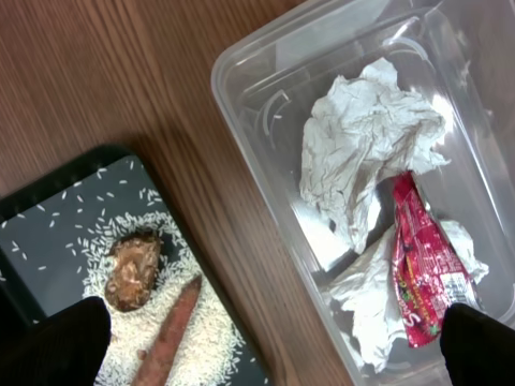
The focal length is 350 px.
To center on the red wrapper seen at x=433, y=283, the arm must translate right.
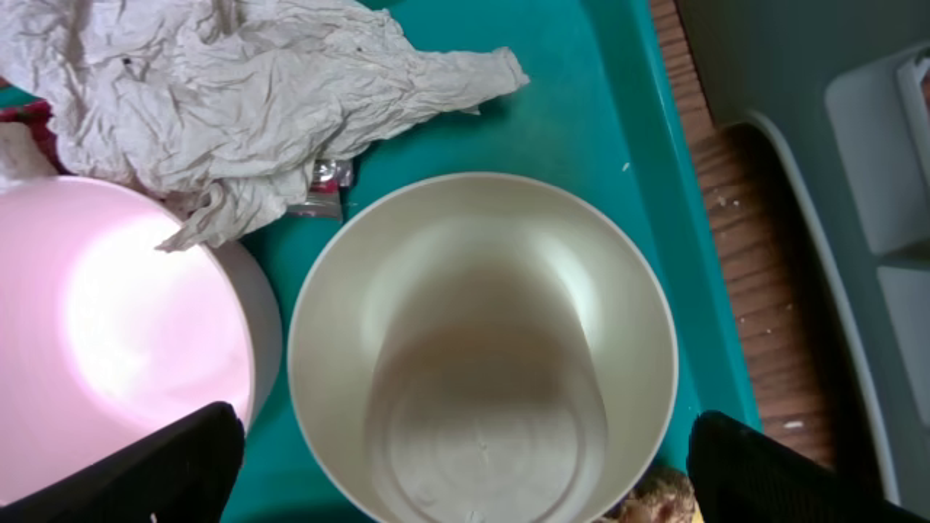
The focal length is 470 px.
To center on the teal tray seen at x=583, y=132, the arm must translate right.
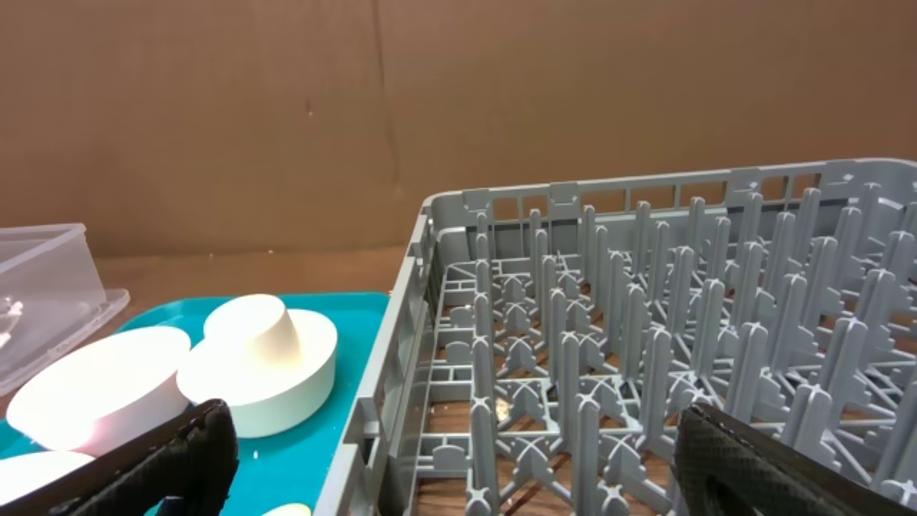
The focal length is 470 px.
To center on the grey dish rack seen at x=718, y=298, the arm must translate right.
